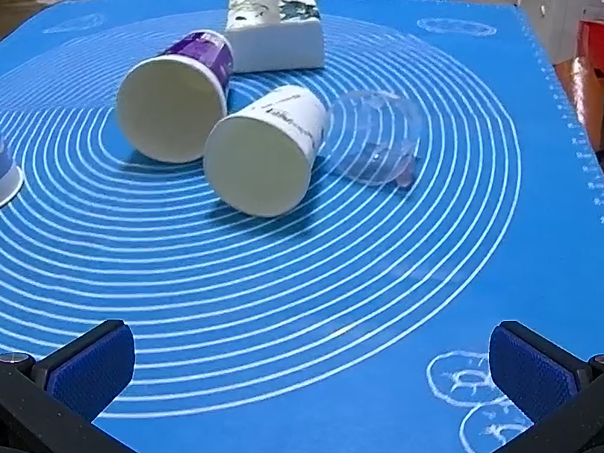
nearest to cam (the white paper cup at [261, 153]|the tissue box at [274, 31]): The white paper cup.
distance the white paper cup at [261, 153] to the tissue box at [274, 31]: 20.5 centimeters.
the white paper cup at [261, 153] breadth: 6.4 centimeters.
